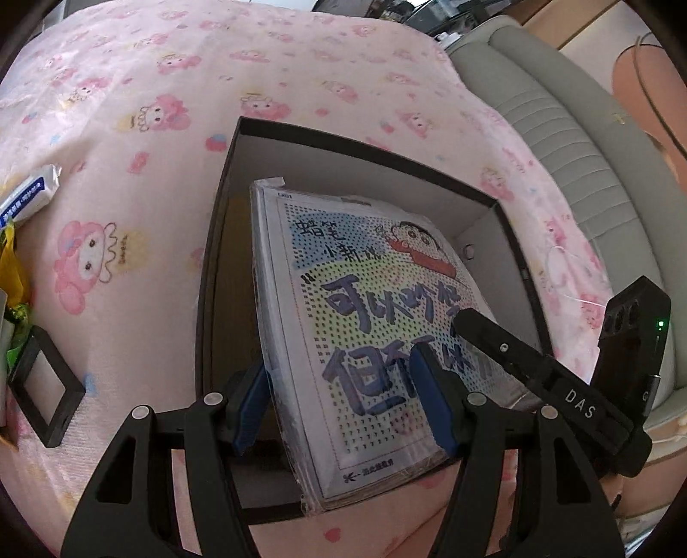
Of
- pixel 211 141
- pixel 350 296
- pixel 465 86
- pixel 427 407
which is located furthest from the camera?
pixel 465 86

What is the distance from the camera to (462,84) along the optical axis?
2.254 ft

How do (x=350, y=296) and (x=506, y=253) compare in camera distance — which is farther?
(x=506, y=253)

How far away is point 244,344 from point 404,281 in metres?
0.118

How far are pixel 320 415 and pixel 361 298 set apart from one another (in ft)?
0.207

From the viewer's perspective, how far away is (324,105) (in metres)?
0.369

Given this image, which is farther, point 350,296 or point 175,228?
point 175,228

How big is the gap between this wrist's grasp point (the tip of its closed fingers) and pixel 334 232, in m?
0.066

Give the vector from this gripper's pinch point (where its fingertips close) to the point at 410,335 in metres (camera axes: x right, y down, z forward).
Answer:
(0.037, -0.005, 0.006)

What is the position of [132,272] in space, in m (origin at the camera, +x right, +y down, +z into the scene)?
(-0.166, -0.006, 0.161)

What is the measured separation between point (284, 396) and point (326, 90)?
1.638 ft

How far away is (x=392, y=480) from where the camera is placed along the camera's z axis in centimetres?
8.9

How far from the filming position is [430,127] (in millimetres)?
435

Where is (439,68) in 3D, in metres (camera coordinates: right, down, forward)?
(0.334, -0.731, 0.650)

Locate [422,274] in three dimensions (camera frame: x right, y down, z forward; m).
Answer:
(0.053, -0.004, 0.171)

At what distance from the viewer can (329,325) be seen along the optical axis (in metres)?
0.117

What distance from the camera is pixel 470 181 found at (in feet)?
1.294

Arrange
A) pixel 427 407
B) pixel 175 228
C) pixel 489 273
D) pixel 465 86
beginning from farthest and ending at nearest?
pixel 465 86
pixel 489 273
pixel 175 228
pixel 427 407

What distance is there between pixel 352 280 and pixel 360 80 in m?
0.559

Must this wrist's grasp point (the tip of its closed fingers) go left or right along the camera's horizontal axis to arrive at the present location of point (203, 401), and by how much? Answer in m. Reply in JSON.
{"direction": "left", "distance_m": 0.044}

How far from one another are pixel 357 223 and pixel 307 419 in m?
0.121

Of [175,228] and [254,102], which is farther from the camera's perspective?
[254,102]

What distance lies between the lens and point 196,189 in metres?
0.216

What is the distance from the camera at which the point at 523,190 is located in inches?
18.04

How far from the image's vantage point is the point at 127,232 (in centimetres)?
16.7

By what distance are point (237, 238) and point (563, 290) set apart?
546 mm

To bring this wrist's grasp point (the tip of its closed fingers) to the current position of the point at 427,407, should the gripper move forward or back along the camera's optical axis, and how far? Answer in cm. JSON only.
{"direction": "back", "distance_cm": 4.6}
